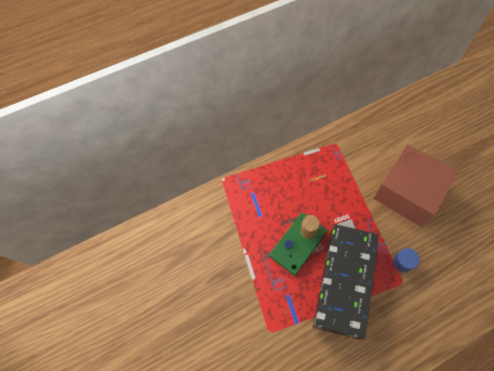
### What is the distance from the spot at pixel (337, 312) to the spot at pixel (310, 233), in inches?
6.2

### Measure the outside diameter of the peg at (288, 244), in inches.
0.7

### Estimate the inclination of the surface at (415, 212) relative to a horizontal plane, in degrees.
90

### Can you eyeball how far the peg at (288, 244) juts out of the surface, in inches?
0.3

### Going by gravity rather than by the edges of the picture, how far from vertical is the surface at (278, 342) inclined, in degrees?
90

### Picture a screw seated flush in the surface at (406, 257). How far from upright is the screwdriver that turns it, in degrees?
0

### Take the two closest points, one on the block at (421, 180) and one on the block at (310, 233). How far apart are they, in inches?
5.4

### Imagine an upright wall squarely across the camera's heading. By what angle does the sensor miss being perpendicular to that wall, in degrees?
25

